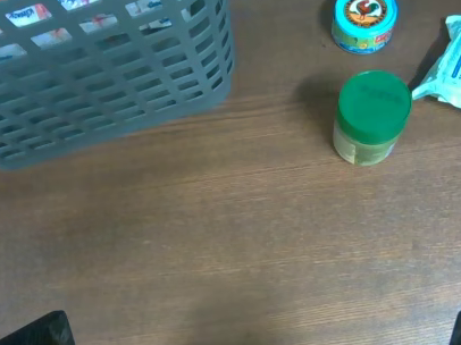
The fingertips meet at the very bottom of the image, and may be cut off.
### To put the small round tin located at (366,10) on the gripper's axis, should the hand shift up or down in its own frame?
up

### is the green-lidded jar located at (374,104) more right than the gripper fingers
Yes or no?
yes

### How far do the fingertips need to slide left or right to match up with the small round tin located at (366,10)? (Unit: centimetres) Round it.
right: 12 centimetres

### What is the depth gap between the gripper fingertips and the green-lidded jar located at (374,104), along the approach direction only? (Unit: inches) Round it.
11 inches

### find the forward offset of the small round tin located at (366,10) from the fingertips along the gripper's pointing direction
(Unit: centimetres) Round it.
41 centimetres

